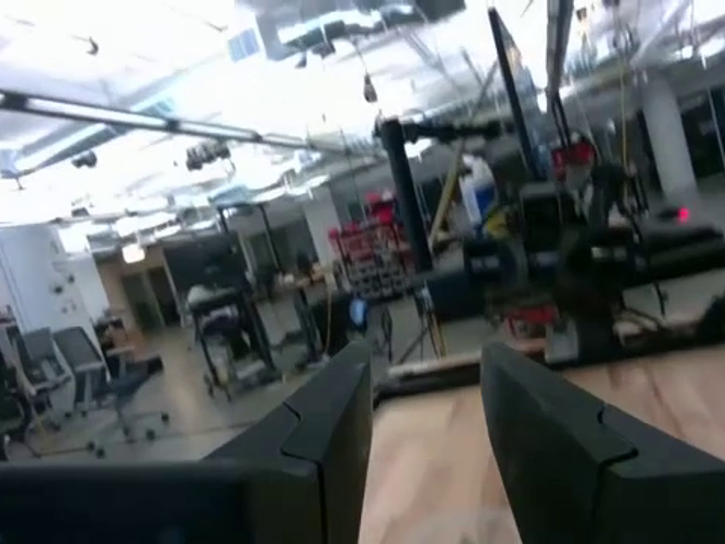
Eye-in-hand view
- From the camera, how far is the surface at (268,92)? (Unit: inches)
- ~183.0 inches
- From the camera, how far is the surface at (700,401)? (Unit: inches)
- ~18.3 inches
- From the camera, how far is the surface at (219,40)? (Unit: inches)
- ~157.9 inches
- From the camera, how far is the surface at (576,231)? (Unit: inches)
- ~21.0 inches
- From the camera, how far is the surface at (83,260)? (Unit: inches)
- ~194.8 inches
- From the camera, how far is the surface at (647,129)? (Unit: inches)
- ~164.6 inches
